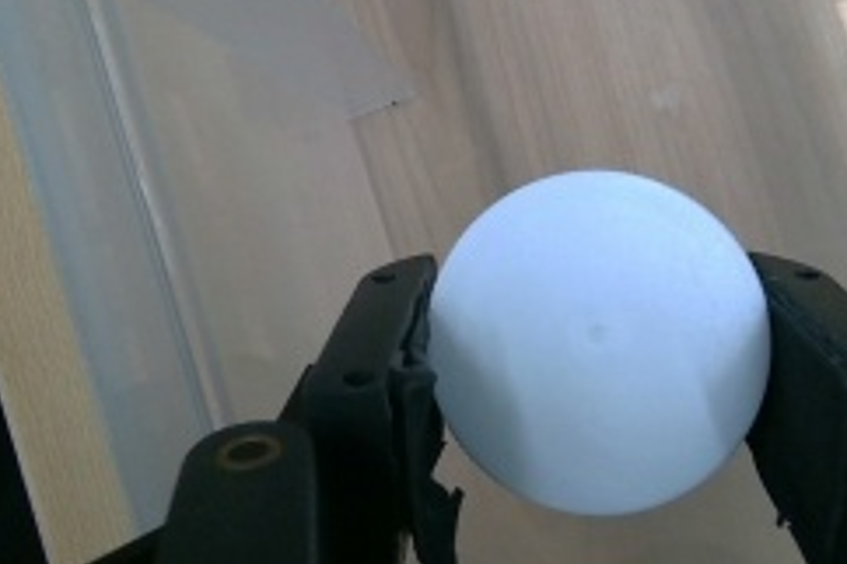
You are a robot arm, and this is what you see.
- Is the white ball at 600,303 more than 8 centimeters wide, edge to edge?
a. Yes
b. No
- b
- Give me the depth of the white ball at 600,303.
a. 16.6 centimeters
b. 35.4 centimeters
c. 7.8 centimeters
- c
